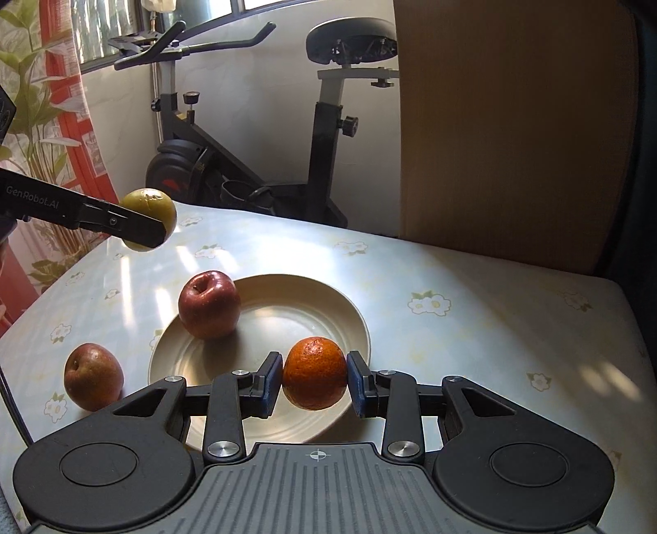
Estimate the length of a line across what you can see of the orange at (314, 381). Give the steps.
Physical size ≈ 3.3 cm
Endpoints: (314, 337), (314, 410)
Apparent size = 410 - 337 = 73 px
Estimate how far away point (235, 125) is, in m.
1.102
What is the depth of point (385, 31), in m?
0.435
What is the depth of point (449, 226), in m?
0.392
